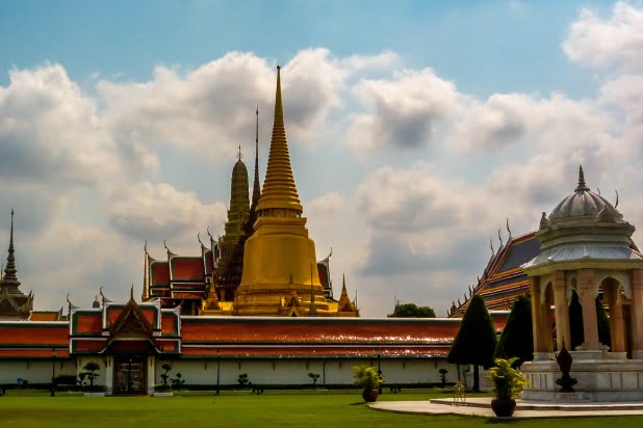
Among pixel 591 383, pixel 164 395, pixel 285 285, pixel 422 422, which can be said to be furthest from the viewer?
pixel 285 285

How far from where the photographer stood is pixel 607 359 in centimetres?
2653

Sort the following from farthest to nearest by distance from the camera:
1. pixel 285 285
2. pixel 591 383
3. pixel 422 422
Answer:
pixel 285 285 > pixel 591 383 > pixel 422 422

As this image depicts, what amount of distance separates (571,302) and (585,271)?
9.94 meters

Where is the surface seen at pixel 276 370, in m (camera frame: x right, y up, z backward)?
(-2.66, -9.19, -49.40)

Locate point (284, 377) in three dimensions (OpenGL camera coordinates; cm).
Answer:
(-217, -962, -4944)

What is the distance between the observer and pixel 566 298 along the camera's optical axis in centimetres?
2750

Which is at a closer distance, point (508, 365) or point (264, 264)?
point (508, 365)

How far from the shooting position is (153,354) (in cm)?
4509

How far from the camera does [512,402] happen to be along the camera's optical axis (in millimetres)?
20396

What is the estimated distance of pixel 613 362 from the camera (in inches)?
1030

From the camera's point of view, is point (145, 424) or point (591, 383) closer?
point (145, 424)

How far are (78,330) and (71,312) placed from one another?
117cm

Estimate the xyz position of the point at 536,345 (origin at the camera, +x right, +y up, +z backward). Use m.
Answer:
(7.29, -4.48, -29.01)

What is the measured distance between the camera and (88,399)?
118 feet

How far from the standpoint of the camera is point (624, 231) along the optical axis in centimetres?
2815

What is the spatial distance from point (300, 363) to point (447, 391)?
876 centimetres

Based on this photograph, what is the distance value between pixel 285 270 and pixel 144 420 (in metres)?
46.3

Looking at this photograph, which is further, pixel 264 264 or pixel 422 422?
pixel 264 264

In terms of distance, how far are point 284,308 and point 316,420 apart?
42.5m

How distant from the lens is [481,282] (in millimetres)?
79602

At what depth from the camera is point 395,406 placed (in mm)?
26500

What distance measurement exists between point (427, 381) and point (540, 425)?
32535 millimetres
